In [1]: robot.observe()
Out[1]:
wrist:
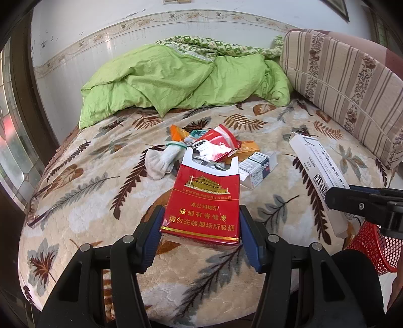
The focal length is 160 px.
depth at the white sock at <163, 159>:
294mm.
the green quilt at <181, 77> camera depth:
562mm.
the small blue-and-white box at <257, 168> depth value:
271mm.
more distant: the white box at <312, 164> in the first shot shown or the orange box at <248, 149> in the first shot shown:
The orange box.
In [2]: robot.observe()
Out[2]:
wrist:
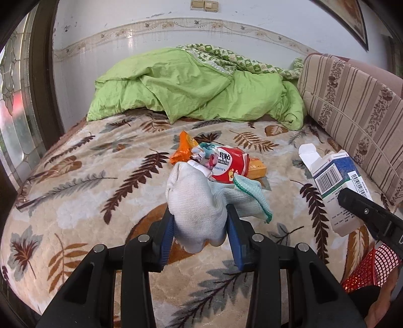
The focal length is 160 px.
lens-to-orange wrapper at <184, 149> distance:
319mm.
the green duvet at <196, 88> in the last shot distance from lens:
567mm.
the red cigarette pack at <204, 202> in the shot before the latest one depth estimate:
115mm.
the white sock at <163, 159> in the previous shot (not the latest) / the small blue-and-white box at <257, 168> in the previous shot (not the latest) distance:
178mm.
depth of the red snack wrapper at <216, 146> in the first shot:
300mm.
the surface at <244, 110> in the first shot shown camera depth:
581mm.
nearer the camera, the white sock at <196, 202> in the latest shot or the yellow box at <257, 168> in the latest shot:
The white sock.
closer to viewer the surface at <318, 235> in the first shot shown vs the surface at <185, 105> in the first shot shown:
The surface at <318, 235> in the first shot shown.
